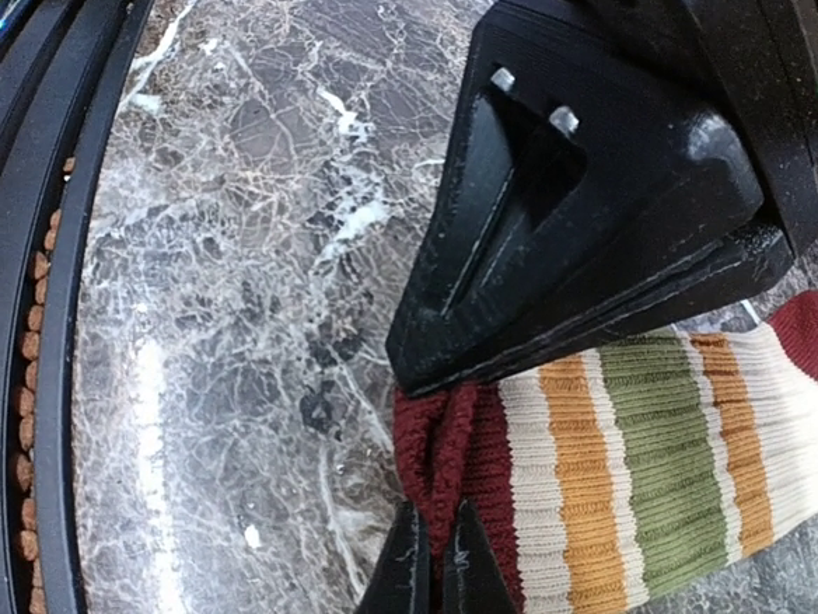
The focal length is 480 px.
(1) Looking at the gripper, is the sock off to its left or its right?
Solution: right
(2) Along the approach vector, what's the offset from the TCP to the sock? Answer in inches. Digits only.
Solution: 0.7
